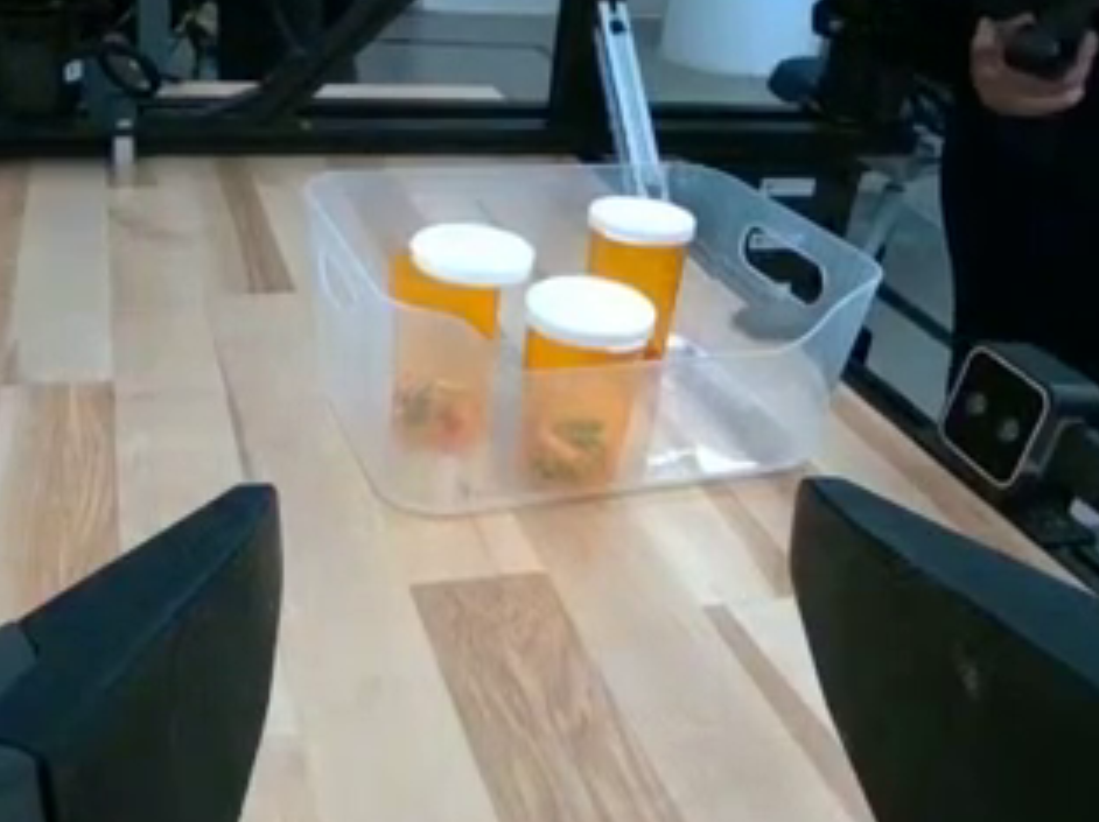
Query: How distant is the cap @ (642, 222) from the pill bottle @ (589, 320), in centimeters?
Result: 6.2 cm
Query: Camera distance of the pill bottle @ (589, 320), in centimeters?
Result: 39.4 cm
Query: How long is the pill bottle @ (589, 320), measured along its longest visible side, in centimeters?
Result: 7.4 cm
